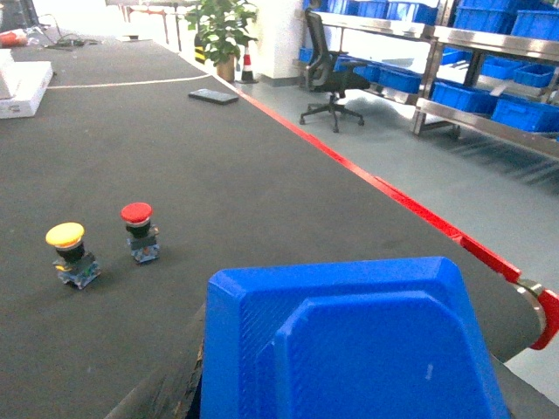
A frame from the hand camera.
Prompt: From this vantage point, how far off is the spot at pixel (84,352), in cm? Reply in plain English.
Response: Seen from the camera, the spot at pixel (84,352) lies at a depth of 36.6 cm.

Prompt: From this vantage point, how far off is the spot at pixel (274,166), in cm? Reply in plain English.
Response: Seen from the camera, the spot at pixel (274,166) lies at a depth of 77.4 cm.

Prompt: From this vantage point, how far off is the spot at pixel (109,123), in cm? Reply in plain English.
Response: Seen from the camera, the spot at pixel (109,123) lies at a depth of 94.6 cm.

